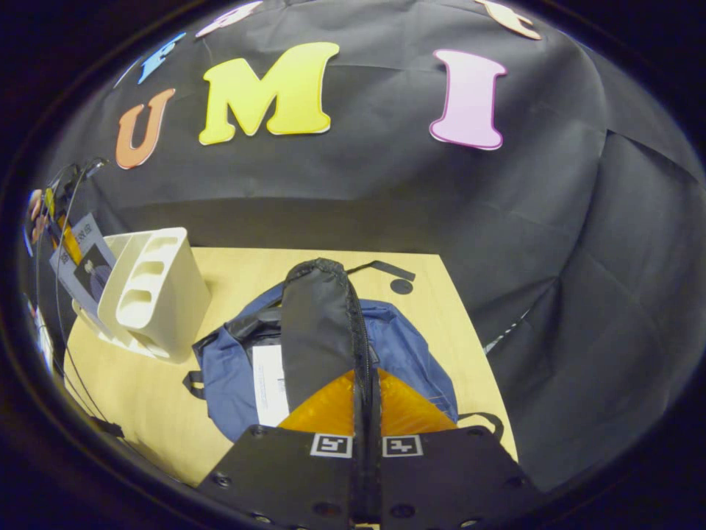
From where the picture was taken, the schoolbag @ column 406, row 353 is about 0.393 m away.
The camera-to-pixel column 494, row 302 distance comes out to 0.800 m.
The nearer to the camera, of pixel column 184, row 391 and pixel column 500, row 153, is pixel column 184, row 391.
